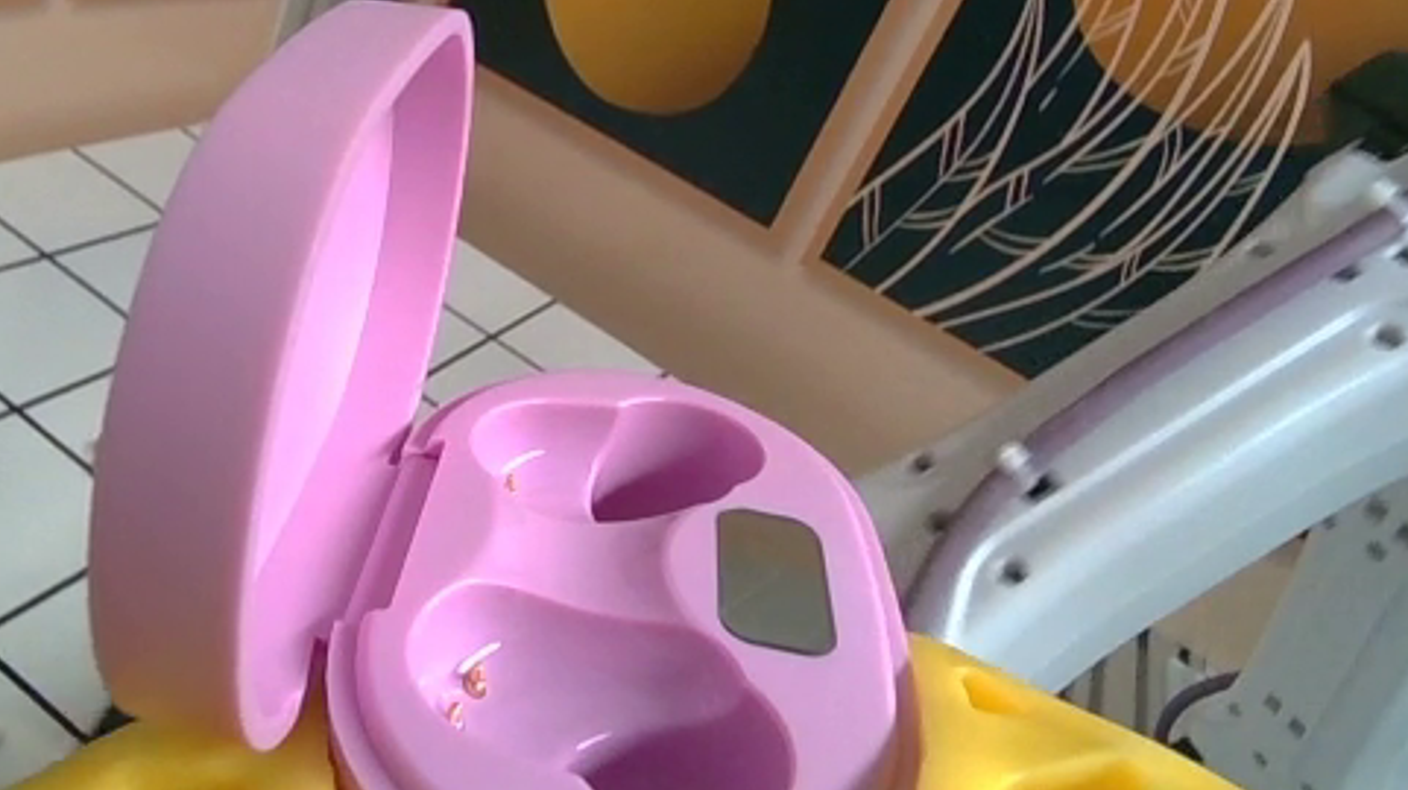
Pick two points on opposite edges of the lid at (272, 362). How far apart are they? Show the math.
True size: about 4.9 cm
Opposite edges: (175, 723), (370, 0)
Apparent size = sqrt((370 - 175)^2 + (723 - 0)^2) = 749 px
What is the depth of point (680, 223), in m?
0.877
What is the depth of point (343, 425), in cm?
9.9
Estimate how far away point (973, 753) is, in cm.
7.0
